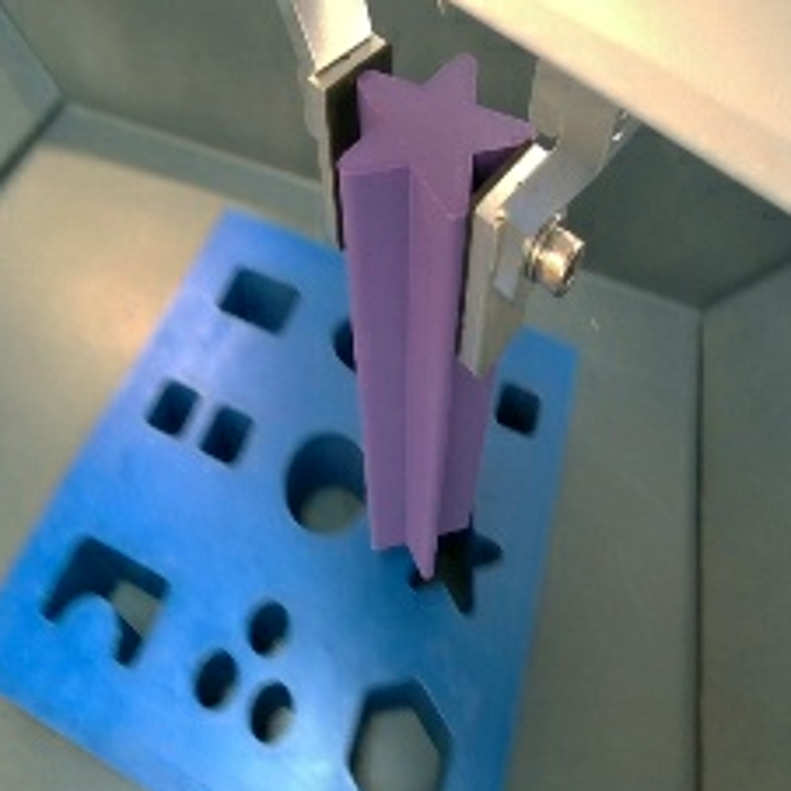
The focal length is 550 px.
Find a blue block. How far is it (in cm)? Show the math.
Pixel: (194, 579)
Opposite edges: (77, 460), (528, 644)
Apparent span = sqrt((528 - 77)^2 + (644 - 460)^2) = 487 px
True span ≈ 23.0 cm
Depth = focal length * true span / apparent span = 550 * 23.0 / 487 = 26.0 cm
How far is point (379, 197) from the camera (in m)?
0.120
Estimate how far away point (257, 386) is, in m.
0.296
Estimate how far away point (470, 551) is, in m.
0.275
